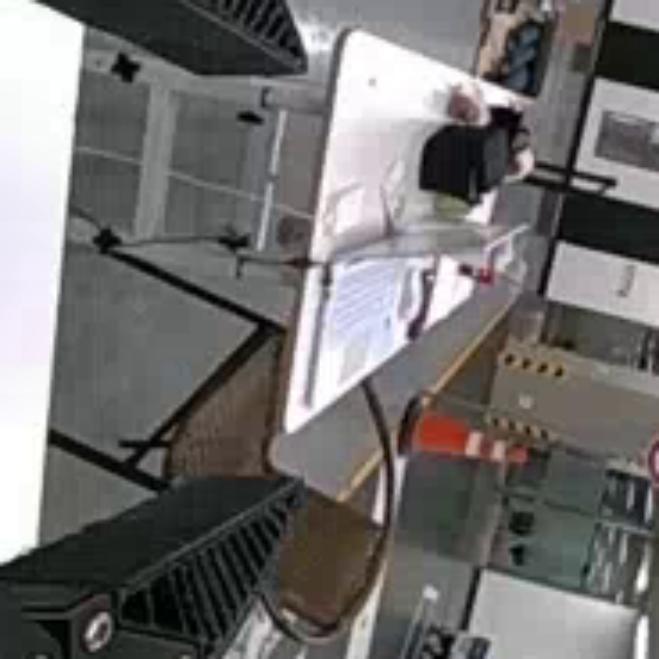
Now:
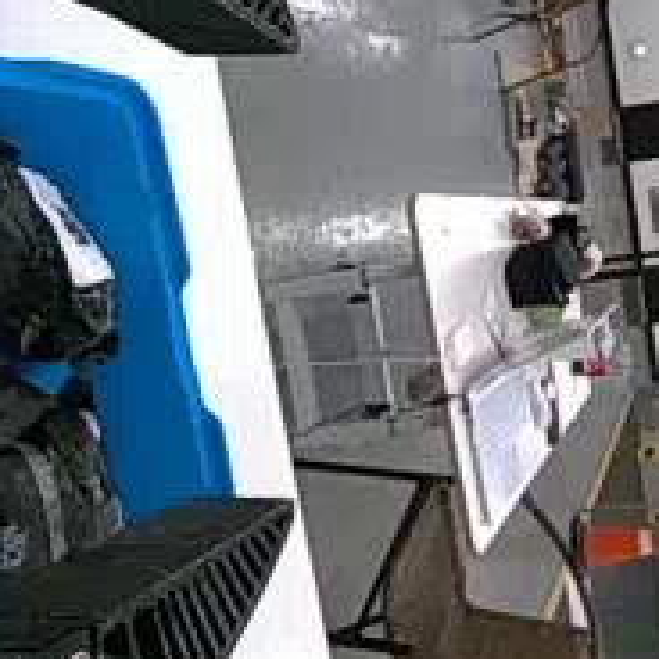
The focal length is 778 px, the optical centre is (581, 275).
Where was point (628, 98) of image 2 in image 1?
[620, 13]
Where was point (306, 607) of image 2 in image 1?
[25, 474]
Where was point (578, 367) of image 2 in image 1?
[466, 269]
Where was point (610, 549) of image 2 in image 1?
[438, 439]
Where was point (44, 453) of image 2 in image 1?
out of view
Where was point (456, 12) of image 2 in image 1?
out of view
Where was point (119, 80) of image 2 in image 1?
out of view
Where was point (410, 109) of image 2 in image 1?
out of view
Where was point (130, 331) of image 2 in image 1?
out of view
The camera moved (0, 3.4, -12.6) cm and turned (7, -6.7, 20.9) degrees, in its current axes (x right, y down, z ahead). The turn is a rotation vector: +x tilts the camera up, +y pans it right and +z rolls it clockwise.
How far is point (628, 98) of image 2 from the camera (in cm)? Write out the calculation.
Match in image 1: (620, 13)
Lens distortion: small
With the camera's turn undone = (620, 13) rotated by (-7, 6.7, -20.9) degrees = (630, 99)
Parallax in x = 630 - 628 = 2 px, too small to triangulate
Depth by eye ~ 853.1 cm
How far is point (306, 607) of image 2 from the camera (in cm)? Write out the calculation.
Match in image 1: (25, 474)
Lens distortion: too large to triangulate
Depth by eye ~ 67.4 cm
